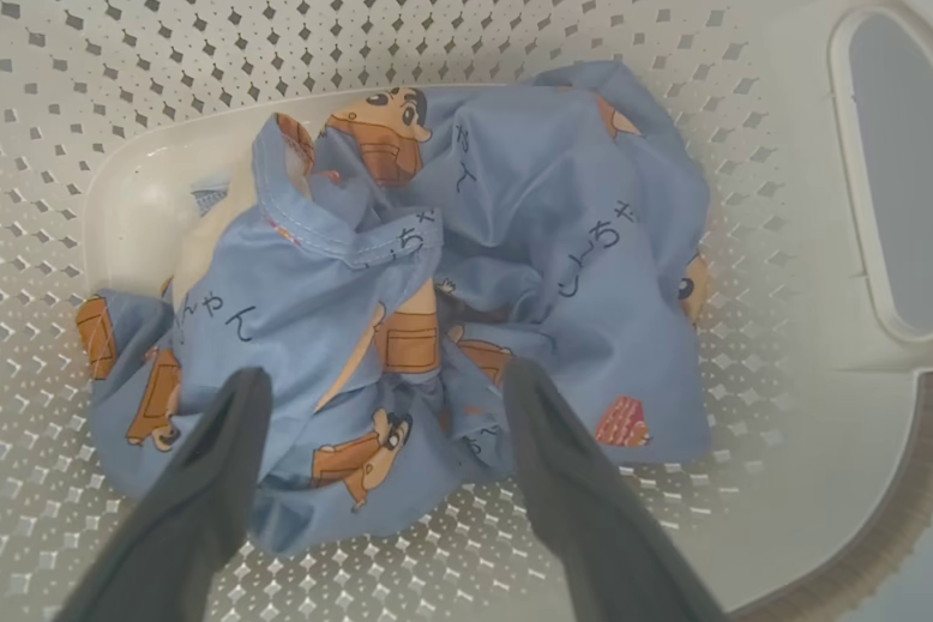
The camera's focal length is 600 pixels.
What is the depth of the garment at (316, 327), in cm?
21.6
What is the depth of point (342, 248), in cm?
17.4
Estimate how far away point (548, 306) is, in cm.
19.5
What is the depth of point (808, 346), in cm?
18.8
